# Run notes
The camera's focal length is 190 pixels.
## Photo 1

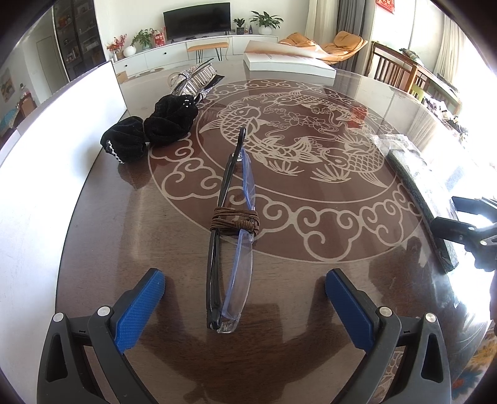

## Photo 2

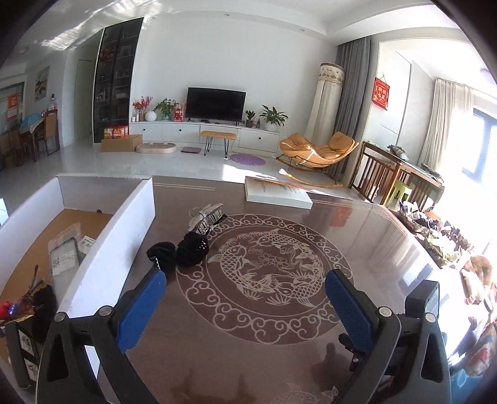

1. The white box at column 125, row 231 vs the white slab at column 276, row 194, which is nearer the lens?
white box
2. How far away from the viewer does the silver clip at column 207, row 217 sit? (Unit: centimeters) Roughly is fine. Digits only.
40
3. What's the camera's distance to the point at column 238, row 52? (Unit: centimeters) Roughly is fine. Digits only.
214
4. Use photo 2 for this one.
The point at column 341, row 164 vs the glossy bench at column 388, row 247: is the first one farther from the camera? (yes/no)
Yes
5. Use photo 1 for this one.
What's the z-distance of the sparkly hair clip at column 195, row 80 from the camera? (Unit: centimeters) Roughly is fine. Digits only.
21
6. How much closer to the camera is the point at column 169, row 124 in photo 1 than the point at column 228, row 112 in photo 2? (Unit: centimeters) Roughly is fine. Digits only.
248
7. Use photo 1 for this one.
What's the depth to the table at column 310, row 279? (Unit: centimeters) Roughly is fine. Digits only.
11
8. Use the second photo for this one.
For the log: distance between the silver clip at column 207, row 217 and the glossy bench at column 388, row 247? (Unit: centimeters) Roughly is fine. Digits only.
55
